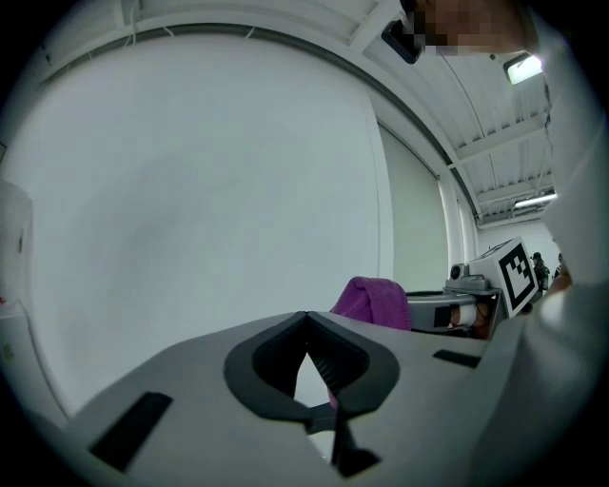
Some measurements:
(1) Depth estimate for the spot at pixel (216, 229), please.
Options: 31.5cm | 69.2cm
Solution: 31.5cm
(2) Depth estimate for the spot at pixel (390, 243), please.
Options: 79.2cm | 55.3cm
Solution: 55.3cm
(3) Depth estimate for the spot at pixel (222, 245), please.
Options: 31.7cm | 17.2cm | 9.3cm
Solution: 31.7cm
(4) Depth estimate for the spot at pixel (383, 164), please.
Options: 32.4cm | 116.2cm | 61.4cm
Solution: 61.4cm
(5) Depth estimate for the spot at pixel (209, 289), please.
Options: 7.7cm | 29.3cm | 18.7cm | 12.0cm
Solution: 29.3cm
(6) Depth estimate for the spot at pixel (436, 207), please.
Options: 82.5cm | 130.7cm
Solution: 130.7cm
